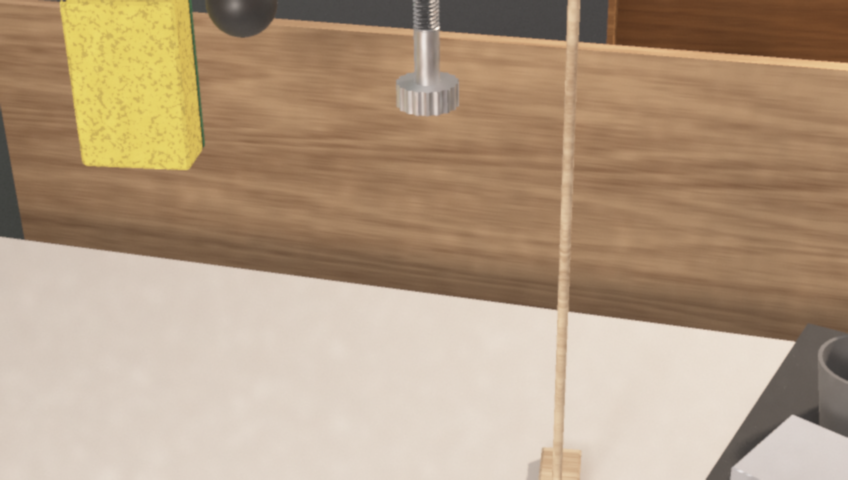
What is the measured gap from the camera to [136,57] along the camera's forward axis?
2.658 feet

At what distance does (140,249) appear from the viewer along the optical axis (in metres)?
1.591

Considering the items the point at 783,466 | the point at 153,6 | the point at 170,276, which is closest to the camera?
the point at 153,6

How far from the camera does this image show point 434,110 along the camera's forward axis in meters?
0.788

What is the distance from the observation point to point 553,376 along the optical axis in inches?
43.47

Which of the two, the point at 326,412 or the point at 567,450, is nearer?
the point at 567,450

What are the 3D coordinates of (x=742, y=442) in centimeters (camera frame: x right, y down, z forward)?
(24.6, 15.6, 101.6)

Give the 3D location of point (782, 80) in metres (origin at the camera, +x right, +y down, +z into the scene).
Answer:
(0.347, -0.154, 1.273)

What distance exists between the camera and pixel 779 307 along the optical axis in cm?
138.3

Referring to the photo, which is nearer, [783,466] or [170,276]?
[783,466]

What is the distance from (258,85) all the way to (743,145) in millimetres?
522

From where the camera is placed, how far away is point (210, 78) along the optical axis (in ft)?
4.773

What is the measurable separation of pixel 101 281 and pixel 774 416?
0.635m

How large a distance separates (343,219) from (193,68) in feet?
2.159

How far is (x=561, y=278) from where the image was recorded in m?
0.836

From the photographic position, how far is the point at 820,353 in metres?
0.970

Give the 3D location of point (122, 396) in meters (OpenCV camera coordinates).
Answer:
(-0.250, 0.130, 1.090)

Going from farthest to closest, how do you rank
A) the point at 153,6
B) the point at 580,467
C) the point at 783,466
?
the point at 580,467 > the point at 783,466 > the point at 153,6

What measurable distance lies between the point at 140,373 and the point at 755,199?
636 millimetres

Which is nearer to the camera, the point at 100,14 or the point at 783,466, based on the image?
the point at 100,14

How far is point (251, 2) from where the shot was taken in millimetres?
765

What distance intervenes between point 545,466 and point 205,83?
26.72 inches

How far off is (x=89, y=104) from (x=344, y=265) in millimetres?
707
